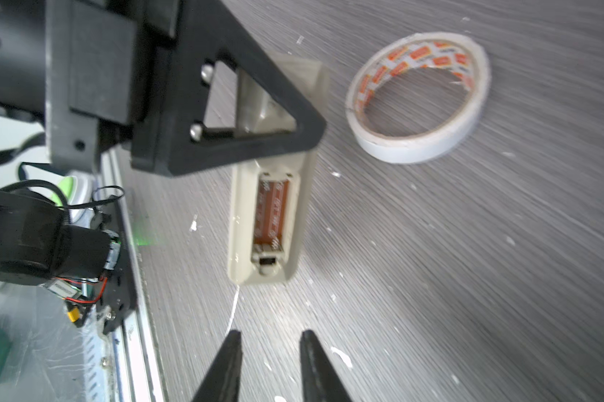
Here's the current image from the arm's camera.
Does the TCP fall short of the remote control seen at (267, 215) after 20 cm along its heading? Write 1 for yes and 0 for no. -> 0
